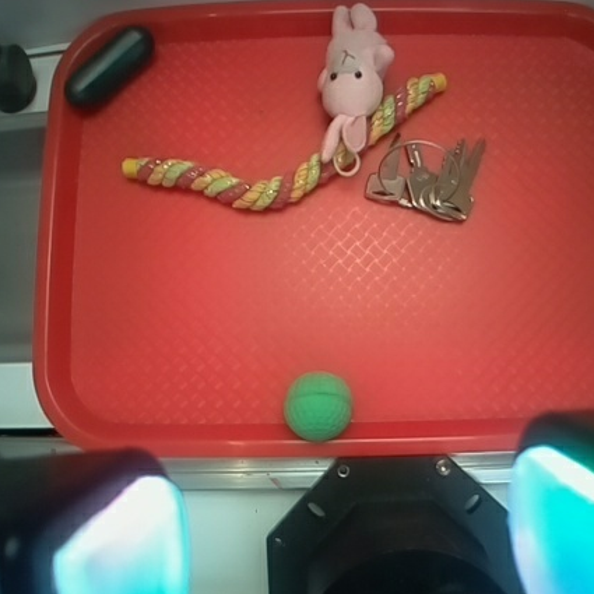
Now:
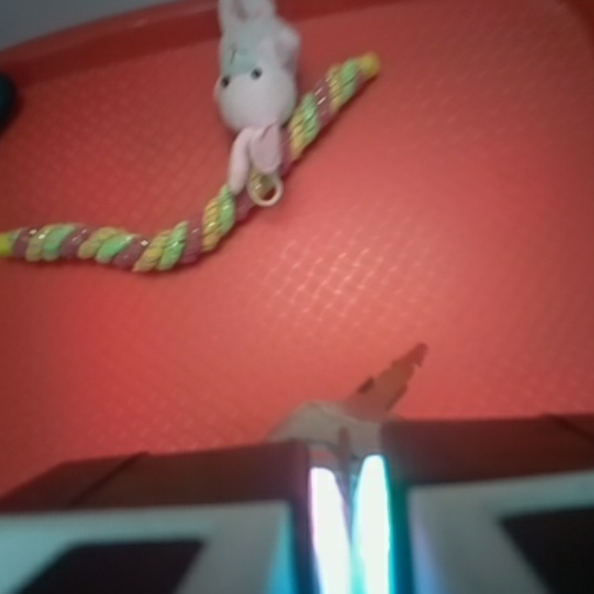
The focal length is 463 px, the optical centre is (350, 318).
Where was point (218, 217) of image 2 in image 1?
[306, 177]
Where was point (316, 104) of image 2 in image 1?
[395, 105]
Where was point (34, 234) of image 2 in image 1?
[159, 163]
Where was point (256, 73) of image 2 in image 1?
[358, 74]
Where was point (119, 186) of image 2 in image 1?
[228, 139]
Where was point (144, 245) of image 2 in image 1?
[246, 188]
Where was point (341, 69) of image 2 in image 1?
[419, 81]
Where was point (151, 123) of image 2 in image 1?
[261, 94]
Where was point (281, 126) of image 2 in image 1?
[367, 117]
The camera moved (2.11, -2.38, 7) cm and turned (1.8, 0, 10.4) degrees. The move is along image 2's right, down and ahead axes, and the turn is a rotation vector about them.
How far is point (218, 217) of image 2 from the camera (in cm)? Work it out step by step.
In image 1: (306, 177)
Lens distortion: small
Without the rotation = (306, 177) rotated by (-1.8, 0, -10.4) degrees = (283, 203)
Parallax in x = 283 - 218 = 65 px
Pixels from centre = 283 - 350 = -67 px
Depth = (focal length * move right - pixels from centre * move ahead) / parallax = (463 * 2.11 - (-67) * 7) / 65 = (976.93 - (-469)) / 65 = 1445.93 / 65 = 22.2 cm
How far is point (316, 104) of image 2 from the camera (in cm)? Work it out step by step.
In image 1: (395, 105)
Lens distortion: small
Without the rotation = (395, 105) rotated by (-1.8, 0, -10.4) degrees = (357, 118)
Parallax in x = 357 - 316 = 41 px
Pixels from centre = 357 - 350 = 7 px
Depth = (focal length * move right - pixels from centre * move ahead) / parallax = (463 * 2.11 - 7 * 7) / 41 = (976.93 - 49) / 41 = 927.93 / 41 = 22.6 cm
